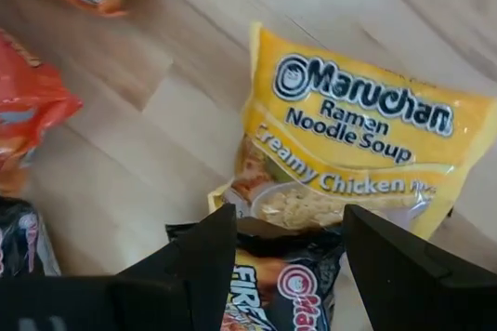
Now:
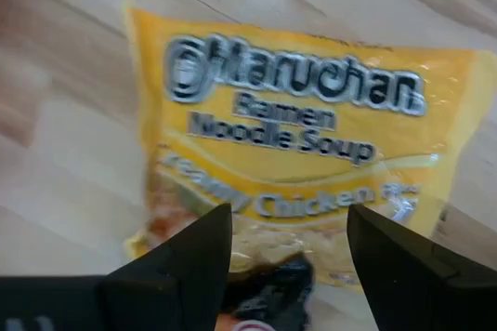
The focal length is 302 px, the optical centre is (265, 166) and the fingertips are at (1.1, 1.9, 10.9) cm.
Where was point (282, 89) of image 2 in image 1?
[356, 102]
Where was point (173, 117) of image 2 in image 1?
[275, 108]
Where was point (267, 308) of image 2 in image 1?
[309, 259]
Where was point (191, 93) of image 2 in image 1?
[292, 94]
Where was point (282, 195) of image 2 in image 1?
[340, 176]
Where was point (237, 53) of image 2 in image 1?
[329, 72]
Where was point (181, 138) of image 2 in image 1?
[277, 123]
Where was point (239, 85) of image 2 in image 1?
[326, 94]
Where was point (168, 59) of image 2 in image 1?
[282, 69]
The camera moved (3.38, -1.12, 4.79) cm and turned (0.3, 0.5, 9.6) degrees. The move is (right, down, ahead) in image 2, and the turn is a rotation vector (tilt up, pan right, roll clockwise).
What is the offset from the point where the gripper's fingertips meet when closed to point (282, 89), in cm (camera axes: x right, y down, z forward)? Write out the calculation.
In image 1: (356, 102)
Lens distortion: small
Without the rotation = (356, 102) rotated by (-0.3, -0.5, -9.6) degrees = (341, 90)
Shift in x = 341 - 282 = 59 px
Pixels from centre = 341 - 265 = 76 px
Depth = (focal length * move right - pixels from centre * move ahead) / shift = (302 * 3.38 - 76 * 4.79) / 59 = (1020.76 - 364.04) / 59 = 656.72 / 59 = 11.1 cm
Right of the camera = (x - centre x) * depth / focal length = (282 - 265) * 11.1 / 302 = 0.6 cm
Down from the camera = (y - centre y) * depth / focal length = (89 - 166) * 11.1 / 302 = -2.8 cm
From the fingertips = (right, down, depth) - fingertips = (0.6, -2.8, 11.1) - (1.1, 1.9, 10.9) = (-0.5, -4.7, 0.2) cm
Is that point where the fingertips would close? no
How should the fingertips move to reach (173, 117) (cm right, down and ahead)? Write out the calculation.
In image 1: (275, 108)
Lens distortion: small
Without the rotation = (275, 108) rotated by (-0.3, -0.5, -9.6) degrees = (263, 109)
Shift in x = 263 - 173 = 90 px
Pixels from centre = 263 - 265 = -2 px
Depth = (focal length * move right - pixels from centre * move ahead) / shift = (302 * 3.38 - (-2) * 4.79) / 90 = (1020.76 - (-9.58)) / 90 = 1030.34 / 90 = 11.4 cm
Right of the camera = (x - centre x) * depth / focal length = (173 - 265) * 11.4 / 302 = -3.5 cm
Down from the camera = (y - centre y) * depth / focal length = (117 - 166) * 11.4 / 302 = -1.8 cm
From the fingertips = (right, down, depth) - fingertips = (-3.5, -1.8, 11.4) - (1.1, 1.9, 10.9) = (-4.6, -3.7, 0.5) cm
Is that point where the fingertips would close? no
